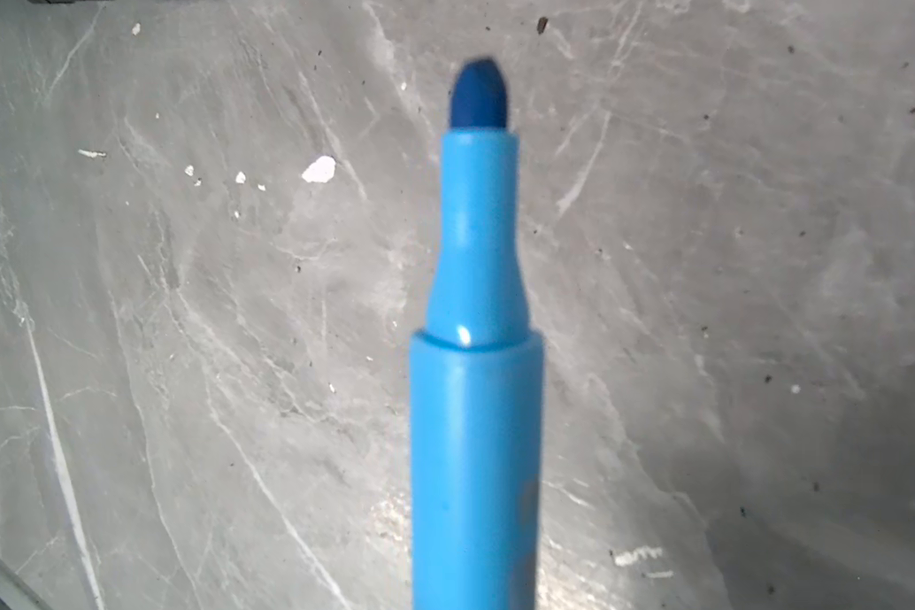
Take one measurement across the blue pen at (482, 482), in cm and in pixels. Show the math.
Real size ≈ 1.3 cm
Edges: (411, 482), (540, 482)
Size in the image = 540 - 411 = 129 px
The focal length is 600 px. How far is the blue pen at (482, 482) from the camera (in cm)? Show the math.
Distance from the camera = focal length * real size / size in the image = 600 * 1.3 / 129 = 6.0 cm
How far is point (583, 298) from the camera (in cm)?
15.8
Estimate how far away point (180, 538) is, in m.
0.22
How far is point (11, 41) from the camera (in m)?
0.29
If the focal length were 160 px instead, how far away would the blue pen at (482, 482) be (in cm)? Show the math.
Distance from the camera = focal length * real size / size in the image = 160 * 1.3 / 129 = 1.6 cm
